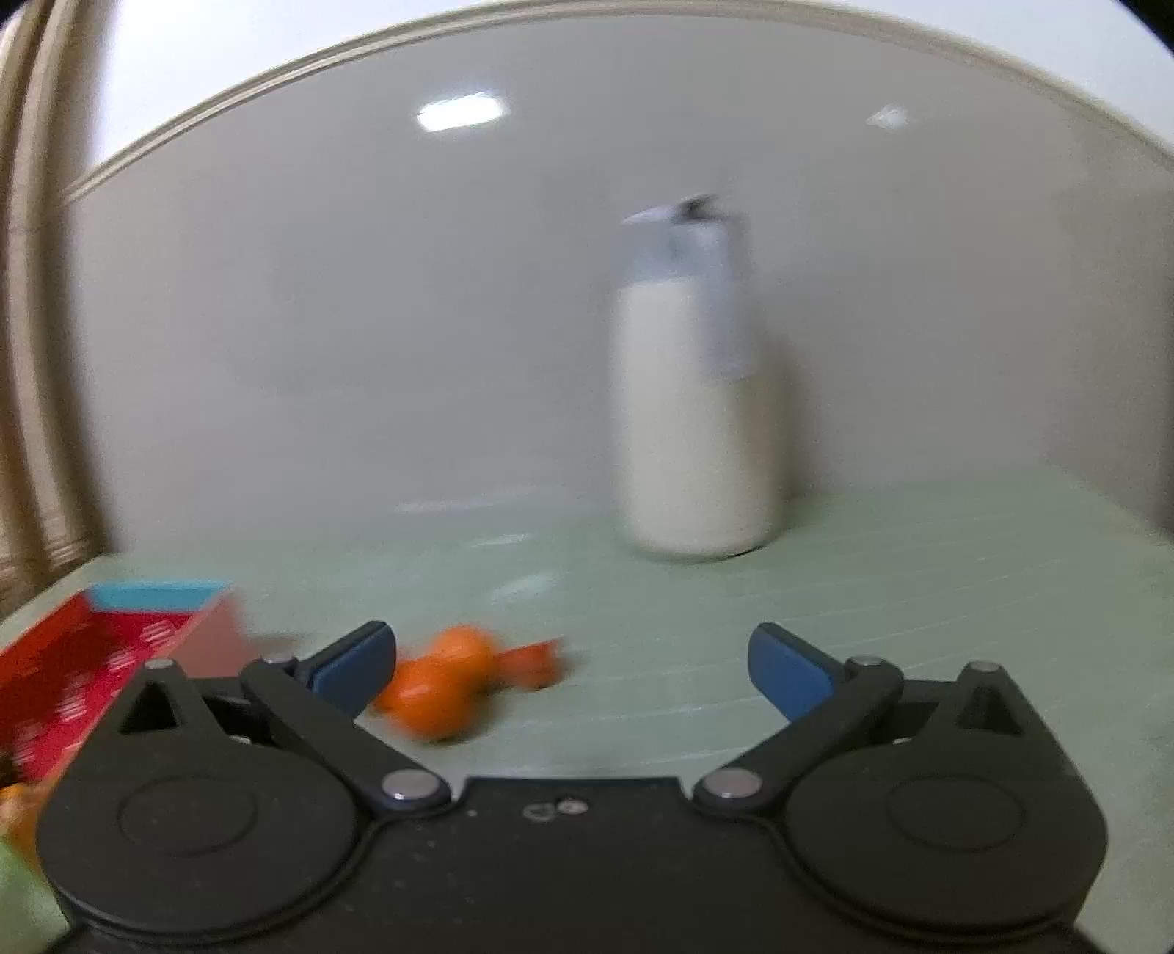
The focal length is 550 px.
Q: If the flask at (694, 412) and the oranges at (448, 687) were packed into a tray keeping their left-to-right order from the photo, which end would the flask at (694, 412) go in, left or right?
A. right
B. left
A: A. right
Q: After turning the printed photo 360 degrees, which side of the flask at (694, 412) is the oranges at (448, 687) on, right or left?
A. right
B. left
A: B. left
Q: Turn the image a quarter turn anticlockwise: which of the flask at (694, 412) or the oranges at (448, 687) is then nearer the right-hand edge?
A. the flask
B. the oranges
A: B. the oranges
